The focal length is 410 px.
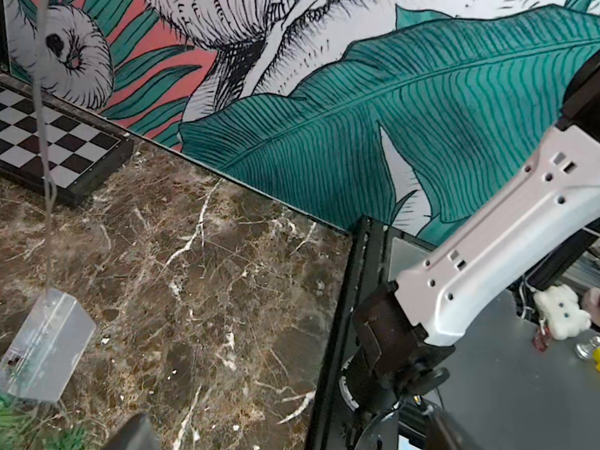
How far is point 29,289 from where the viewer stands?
1.450 feet

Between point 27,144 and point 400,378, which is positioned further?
point 27,144

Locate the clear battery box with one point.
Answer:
[43,345]

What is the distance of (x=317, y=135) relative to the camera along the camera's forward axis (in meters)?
0.667

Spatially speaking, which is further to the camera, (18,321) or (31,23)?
(31,23)

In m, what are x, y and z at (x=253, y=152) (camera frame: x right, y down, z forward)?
(-0.084, -0.120, 0.719)

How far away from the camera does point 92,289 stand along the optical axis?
46.9 centimetres

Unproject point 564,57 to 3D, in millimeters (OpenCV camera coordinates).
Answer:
(332, -199, 522)

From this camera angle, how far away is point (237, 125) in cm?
69.6

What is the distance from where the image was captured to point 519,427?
0.534 m

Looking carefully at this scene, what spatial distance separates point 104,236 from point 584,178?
507mm

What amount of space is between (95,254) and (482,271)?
0.428 meters

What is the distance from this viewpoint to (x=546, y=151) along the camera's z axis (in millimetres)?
321

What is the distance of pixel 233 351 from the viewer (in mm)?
476

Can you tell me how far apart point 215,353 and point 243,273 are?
0.117 m

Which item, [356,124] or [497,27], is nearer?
[497,27]

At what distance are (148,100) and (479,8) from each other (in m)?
0.538

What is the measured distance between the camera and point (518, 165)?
2.021ft
